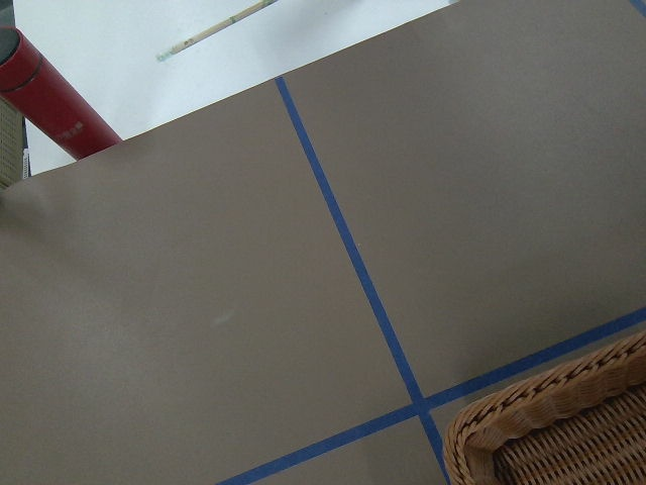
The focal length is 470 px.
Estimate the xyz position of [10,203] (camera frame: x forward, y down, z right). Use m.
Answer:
(0.560, -0.049, -0.375)

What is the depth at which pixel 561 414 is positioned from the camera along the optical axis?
356 millimetres

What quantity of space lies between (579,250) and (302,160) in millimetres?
288

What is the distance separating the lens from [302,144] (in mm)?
521

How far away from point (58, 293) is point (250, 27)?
49.5 centimetres

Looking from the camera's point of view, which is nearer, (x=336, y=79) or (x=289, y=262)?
(x=289, y=262)

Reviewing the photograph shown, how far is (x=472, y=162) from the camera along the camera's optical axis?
47.8 cm

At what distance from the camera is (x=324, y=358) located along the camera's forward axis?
42.8cm

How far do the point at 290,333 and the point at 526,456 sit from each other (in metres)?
0.219

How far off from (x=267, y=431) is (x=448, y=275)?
8.51 inches

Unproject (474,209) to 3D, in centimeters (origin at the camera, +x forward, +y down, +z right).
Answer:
(45.8, -3.4, 14.8)

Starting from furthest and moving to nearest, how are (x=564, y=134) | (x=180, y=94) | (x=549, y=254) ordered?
(x=180, y=94) → (x=564, y=134) → (x=549, y=254)

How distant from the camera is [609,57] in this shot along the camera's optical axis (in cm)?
49.7

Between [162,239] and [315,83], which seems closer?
[162,239]

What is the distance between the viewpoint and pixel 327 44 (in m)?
0.705

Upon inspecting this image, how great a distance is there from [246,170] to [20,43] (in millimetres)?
259

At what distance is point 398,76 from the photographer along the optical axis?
53.4 cm

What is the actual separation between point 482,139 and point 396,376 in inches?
10.10

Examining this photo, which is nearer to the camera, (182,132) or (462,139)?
(462,139)

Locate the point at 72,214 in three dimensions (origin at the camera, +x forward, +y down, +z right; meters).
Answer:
(0.538, -0.034, -0.288)

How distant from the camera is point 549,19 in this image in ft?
1.733

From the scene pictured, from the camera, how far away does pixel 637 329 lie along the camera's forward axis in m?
0.393

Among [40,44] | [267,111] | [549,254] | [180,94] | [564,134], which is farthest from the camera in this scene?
[40,44]
